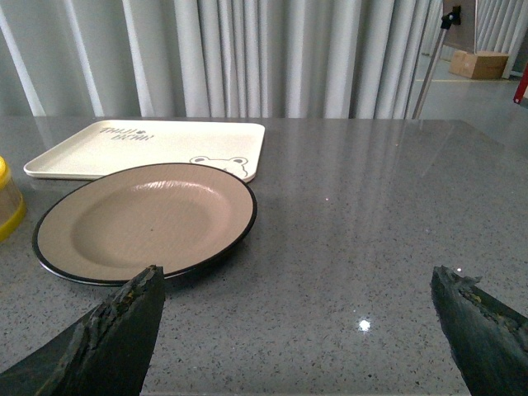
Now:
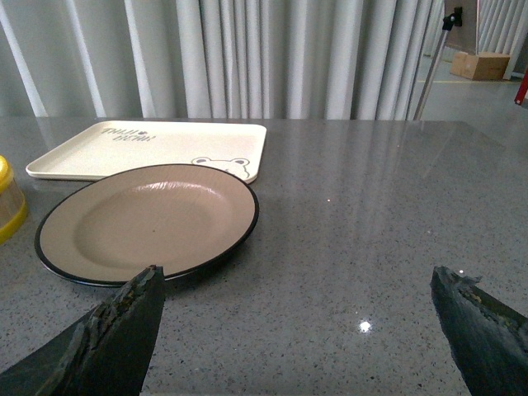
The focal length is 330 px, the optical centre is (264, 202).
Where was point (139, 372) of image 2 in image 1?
on the gripper
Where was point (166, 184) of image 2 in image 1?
[164, 183]
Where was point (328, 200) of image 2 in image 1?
[327, 199]
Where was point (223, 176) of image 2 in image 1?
[222, 175]
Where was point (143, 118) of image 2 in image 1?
[142, 117]
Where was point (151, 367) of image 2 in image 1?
[149, 366]
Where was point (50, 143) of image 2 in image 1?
[48, 142]
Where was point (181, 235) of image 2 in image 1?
[179, 234]
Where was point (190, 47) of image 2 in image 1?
[188, 46]
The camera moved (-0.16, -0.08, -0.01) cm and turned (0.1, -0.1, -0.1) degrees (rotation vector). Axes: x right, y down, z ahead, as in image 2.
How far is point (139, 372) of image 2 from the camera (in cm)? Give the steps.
Same point in image 1: it moves with the camera, so can't triangulate
Estimated depth ≈ 8.5 cm
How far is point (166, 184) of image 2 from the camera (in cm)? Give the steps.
Same point in image 1: (164, 183)
Lens distortion: small
With the camera's turn undone = (164, 183) rotated by (-0.1, 0.1, 0.1) degrees = (165, 183)
Disparity in x = 165 − 166 = -1 px, too small to triangulate
Estimated depth ≈ 42.9 cm
